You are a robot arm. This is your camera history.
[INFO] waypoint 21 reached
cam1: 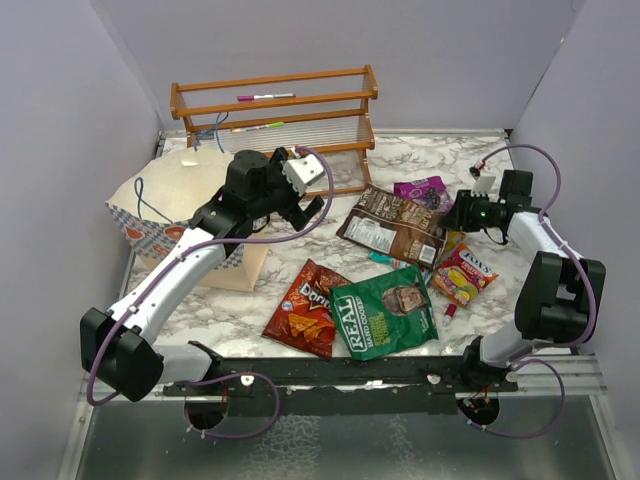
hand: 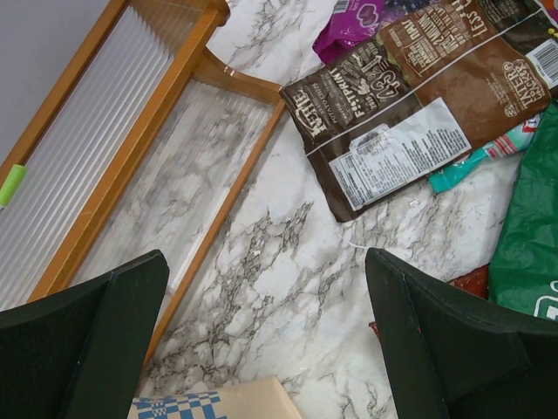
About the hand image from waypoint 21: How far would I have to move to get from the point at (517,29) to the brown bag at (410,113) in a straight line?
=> 121 mm
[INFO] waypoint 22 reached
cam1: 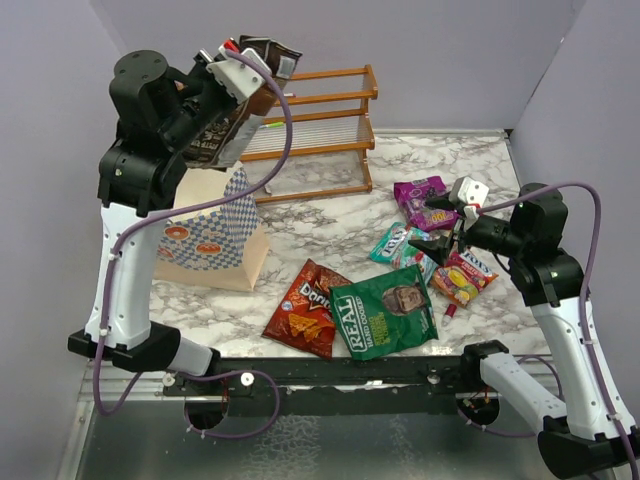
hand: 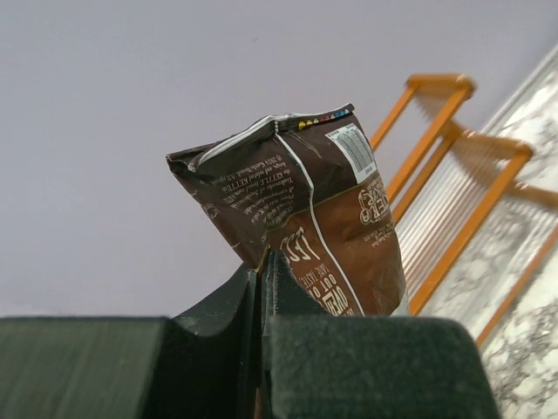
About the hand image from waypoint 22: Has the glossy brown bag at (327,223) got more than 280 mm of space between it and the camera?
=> no
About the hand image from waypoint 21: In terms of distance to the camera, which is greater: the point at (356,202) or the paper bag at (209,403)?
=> the point at (356,202)
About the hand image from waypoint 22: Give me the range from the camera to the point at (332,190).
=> 179 mm
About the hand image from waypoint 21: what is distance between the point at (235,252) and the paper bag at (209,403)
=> 184 mm
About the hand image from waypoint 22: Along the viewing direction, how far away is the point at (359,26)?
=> 550 mm
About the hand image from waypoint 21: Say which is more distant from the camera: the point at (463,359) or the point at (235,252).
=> the point at (235,252)
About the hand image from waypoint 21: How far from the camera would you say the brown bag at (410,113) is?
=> 368 mm
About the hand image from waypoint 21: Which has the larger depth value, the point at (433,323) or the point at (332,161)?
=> the point at (332,161)
